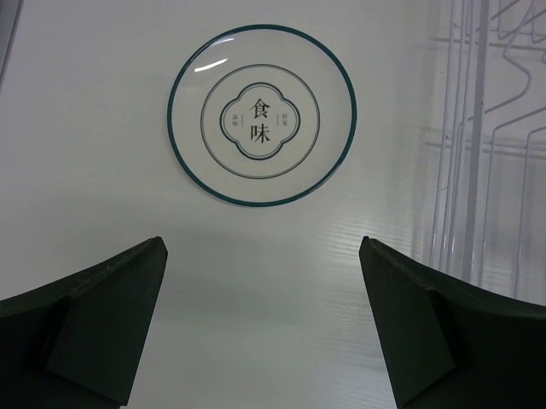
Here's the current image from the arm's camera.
[INFO] the dish rack @ (488, 238) sideways correction (cm; use signs: + is right): 21
[INFO] the dish rack @ (488, 238) approach depth from the jaw tips (cm): 9
